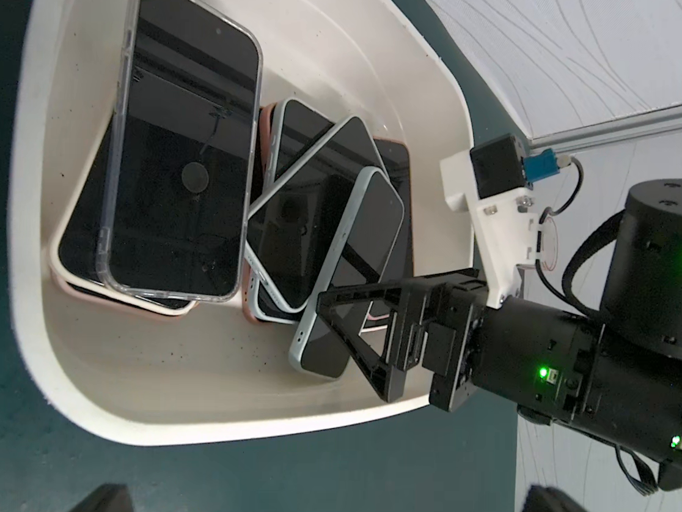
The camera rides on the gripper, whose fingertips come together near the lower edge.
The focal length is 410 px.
to point at the box at pixel <29, 178> how must the gripper move in left right and up down
The offset is 4.1 inches left and 2.1 inches up.
Along the approach direction, how far must the gripper still advance to reach the box at pixel <29, 178>?
It's 3.1 inches.
